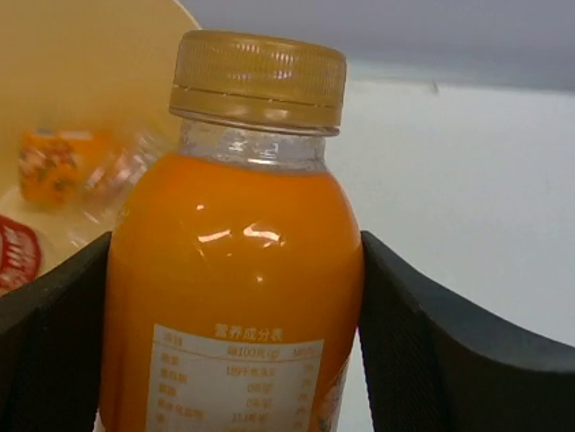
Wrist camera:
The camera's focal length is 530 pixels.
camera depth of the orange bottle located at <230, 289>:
102 millimetres.
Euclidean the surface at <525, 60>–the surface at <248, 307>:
610 millimetres.
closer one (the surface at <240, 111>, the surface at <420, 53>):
The surface at <240, 111>.
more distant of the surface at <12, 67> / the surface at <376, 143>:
The surface at <376, 143>.
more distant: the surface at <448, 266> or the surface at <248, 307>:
The surface at <448, 266>.
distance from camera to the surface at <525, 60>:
609 millimetres.
